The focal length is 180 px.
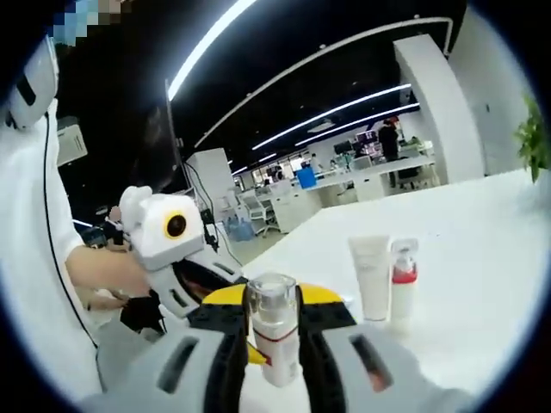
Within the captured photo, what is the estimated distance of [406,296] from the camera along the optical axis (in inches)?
6.75

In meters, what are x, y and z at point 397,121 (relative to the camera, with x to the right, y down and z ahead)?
(3.973, -2.701, 4.355)

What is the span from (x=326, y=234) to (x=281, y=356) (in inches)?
27.29

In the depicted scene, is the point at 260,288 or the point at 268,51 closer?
the point at 260,288

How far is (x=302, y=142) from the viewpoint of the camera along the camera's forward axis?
5.451 m

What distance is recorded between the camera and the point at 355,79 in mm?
2780

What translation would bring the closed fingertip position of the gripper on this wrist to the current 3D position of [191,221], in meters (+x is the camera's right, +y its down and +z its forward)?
(-0.091, -0.040, 0.034)

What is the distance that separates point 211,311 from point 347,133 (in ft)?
19.505

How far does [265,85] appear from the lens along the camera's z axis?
2.556m

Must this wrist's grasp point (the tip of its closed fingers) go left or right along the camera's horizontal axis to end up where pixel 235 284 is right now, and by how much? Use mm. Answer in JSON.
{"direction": "left", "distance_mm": 49}

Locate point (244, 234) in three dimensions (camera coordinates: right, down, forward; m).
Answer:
(-0.626, 0.607, 3.711)

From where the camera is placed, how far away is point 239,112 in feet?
11.343

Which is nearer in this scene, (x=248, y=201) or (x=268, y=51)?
(x=268, y=51)

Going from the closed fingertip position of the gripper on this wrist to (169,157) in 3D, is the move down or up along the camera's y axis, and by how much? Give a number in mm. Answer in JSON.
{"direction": "up", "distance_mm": 212}

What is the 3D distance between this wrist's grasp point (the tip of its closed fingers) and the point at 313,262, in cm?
47.2

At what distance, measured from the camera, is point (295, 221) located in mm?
3027

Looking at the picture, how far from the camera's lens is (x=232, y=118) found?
3.615 metres

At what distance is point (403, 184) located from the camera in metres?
2.366

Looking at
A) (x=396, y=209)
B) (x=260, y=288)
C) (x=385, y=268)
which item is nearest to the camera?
(x=260, y=288)

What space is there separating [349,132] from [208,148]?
433.1 centimetres

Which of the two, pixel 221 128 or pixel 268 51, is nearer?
pixel 268 51

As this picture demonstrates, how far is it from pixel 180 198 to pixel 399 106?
641.6 centimetres

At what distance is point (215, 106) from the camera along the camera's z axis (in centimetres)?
286.0

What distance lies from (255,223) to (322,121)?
3.664 metres

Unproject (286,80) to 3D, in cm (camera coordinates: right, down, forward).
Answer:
(21.5, -220.2, 262.3)

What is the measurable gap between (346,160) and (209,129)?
3743mm

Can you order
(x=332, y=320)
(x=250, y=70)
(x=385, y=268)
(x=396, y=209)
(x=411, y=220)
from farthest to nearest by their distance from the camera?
1. (x=250, y=70)
2. (x=396, y=209)
3. (x=411, y=220)
4. (x=385, y=268)
5. (x=332, y=320)
